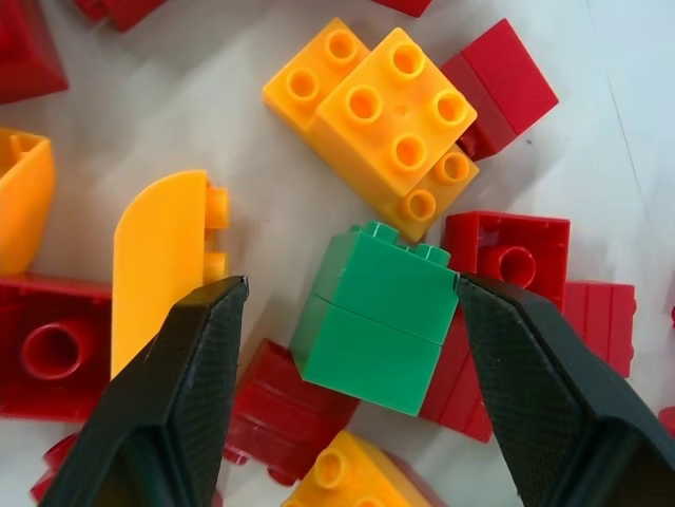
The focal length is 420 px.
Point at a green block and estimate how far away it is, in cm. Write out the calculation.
Location: (399, 285)
Endpoints: (375, 320), (404, 246)
Size in the image = √((404 - 375)² + (320 - 246)²) = 79 px
Real size ≈ 2.0 cm
Depth = focal length · real size / size in the image = 420 · 2.0 / 79 = 10.6 cm
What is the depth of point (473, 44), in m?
0.115
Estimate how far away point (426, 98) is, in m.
0.102
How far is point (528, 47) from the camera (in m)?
0.136
